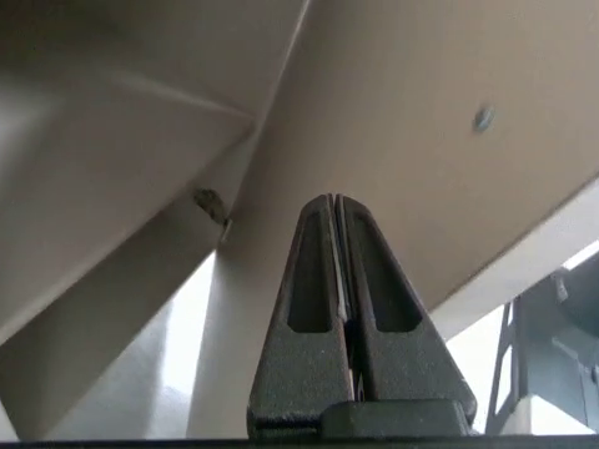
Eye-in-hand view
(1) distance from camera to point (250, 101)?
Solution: It's 19.2 inches away.
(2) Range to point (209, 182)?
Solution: 23.0 inches or so.
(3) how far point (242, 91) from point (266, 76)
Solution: approx 1.3 inches
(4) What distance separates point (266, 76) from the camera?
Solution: Maybe 18.6 inches.
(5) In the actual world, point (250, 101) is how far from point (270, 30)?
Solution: My estimate is 3.3 inches.
